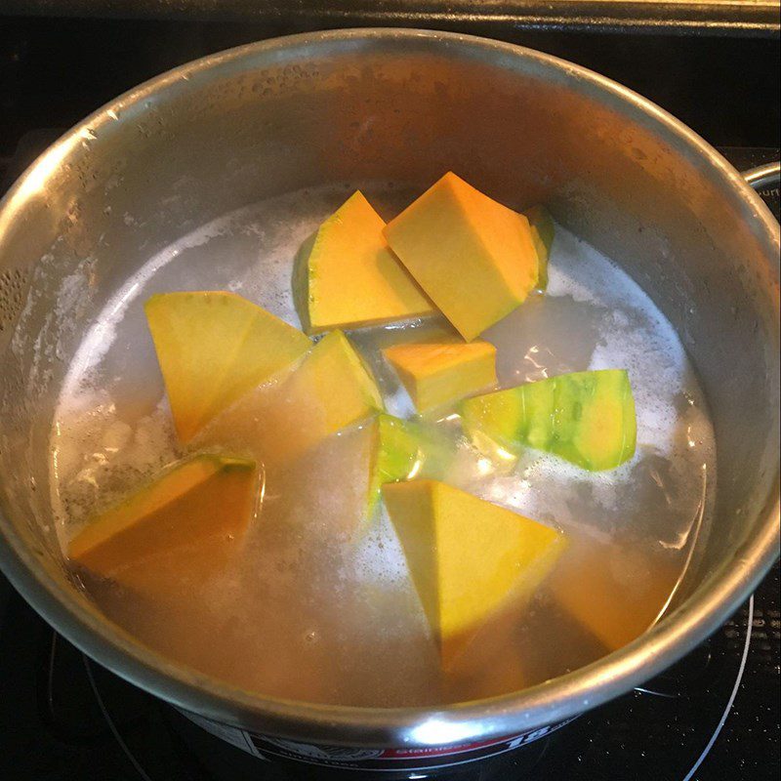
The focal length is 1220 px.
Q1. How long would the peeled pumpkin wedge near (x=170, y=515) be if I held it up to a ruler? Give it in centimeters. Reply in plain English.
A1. Roughly 6.0 centimeters.

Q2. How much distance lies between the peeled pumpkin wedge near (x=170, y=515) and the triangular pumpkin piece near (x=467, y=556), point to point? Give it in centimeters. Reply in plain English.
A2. Around 8.8 centimeters, point to point.

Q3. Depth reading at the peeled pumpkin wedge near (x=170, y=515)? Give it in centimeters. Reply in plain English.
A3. Its depth is about 36.0 centimeters.

